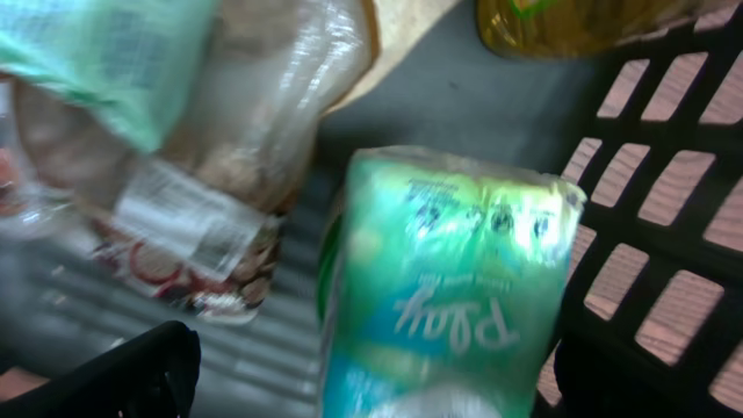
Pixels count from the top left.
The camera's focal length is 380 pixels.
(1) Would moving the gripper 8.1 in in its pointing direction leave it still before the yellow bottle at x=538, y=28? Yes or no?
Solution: no
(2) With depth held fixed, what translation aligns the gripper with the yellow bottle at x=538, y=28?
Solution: 2.5 in to the right; 2.8 in up
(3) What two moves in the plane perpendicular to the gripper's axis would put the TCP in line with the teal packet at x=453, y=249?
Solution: 0.7 in to the right; 1.3 in up
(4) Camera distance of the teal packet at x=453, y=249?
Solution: about 3.0 in
